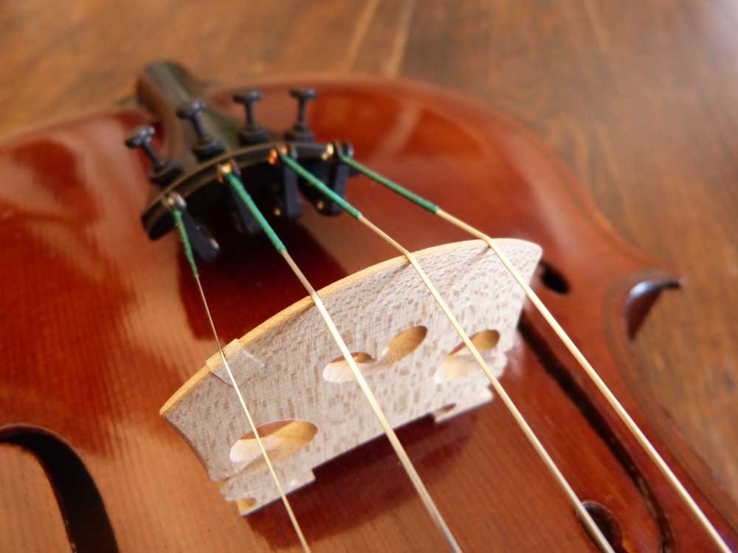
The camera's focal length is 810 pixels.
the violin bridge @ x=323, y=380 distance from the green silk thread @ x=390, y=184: 2.5 centimeters
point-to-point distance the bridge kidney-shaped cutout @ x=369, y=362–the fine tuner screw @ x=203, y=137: 4.2 centimeters
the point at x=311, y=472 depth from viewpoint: 8.9 centimeters
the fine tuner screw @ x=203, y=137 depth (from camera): 10.8 centimeters
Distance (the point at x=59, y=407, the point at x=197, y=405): 2.9 centimeters
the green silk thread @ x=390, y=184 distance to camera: 9.3 centimeters
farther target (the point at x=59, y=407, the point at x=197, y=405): the point at x=59, y=407
